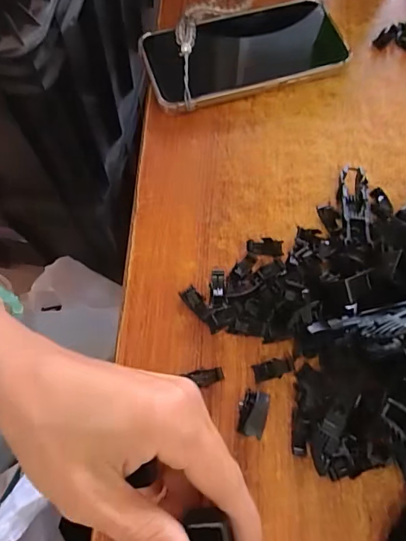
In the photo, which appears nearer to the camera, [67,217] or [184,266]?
[184,266]

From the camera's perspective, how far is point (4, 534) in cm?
28.1

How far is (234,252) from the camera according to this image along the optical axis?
0.303 m

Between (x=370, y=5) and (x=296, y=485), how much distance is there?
1.356 ft

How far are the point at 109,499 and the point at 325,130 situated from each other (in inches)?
11.95

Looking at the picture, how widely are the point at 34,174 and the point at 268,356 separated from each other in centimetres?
46.2

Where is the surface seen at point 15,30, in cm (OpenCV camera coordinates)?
(-15.1, -19.3, 33.9)

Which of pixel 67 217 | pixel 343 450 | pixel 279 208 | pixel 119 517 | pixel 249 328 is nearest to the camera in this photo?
pixel 119 517

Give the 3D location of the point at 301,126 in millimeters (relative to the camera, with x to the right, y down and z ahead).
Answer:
(80, -117, 343)

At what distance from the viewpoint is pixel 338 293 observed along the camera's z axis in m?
0.278

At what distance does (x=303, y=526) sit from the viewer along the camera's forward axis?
0.804 ft

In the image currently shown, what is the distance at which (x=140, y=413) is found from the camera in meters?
0.158

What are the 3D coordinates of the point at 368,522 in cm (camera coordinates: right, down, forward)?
(9.7, 14.8, 24.7)

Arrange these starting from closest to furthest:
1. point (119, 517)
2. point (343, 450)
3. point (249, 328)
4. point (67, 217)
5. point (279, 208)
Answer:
point (119, 517) < point (343, 450) < point (249, 328) < point (279, 208) < point (67, 217)

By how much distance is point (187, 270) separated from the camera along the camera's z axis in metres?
0.297

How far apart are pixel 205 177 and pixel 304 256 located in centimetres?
9.9

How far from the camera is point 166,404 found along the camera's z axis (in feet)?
0.526

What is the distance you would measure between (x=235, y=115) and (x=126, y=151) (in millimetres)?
386

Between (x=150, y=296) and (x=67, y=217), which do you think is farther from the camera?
(x=67, y=217)

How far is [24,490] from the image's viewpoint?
30.1 centimetres

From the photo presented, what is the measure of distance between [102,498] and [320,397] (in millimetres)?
153

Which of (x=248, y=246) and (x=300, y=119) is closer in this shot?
(x=248, y=246)

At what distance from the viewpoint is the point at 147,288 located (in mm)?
293
